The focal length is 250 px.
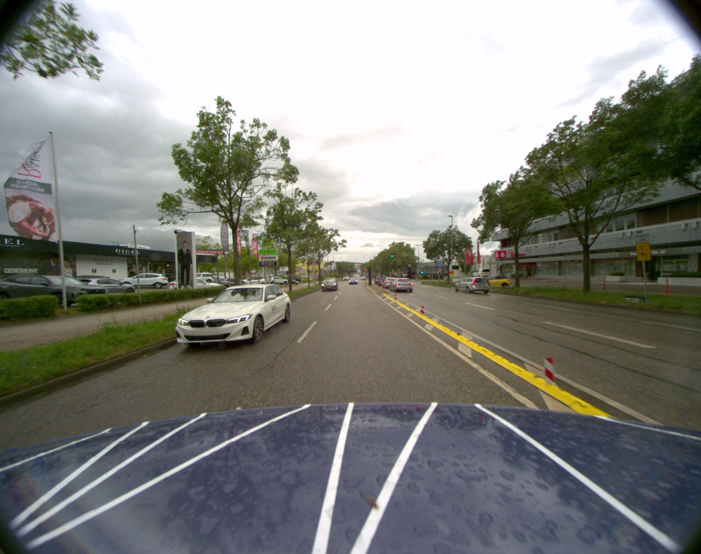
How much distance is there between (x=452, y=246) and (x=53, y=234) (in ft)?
124

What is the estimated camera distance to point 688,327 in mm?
8095

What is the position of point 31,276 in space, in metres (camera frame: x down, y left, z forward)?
(-0.29, 26.29, 20.22)

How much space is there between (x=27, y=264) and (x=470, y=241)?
159 feet

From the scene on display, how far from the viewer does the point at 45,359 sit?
4541 millimetres

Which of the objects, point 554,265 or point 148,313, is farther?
point 554,265

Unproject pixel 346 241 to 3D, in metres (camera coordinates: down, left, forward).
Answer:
(-5.99, 0.84, 38.34)

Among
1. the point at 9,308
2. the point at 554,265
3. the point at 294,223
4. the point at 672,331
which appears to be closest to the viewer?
the point at 672,331

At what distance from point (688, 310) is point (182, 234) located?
28650mm

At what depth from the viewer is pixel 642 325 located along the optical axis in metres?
8.32

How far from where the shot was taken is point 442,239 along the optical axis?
4084cm

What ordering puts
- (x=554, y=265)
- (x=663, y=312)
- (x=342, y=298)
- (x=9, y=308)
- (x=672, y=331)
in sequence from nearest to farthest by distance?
(x=672, y=331), (x=9, y=308), (x=663, y=312), (x=342, y=298), (x=554, y=265)

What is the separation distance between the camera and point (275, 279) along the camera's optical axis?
47.0 meters

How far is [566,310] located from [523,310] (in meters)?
2.24

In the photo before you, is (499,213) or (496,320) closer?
(496,320)

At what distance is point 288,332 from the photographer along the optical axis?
307 inches

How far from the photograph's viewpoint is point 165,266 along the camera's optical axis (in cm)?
4147

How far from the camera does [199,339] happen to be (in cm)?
544

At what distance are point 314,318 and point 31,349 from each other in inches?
291

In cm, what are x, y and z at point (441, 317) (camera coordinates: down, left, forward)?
(152, -358, 986)

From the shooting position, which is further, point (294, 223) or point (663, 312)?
point (294, 223)

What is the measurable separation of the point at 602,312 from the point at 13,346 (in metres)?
20.8

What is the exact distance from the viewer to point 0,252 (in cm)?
1846
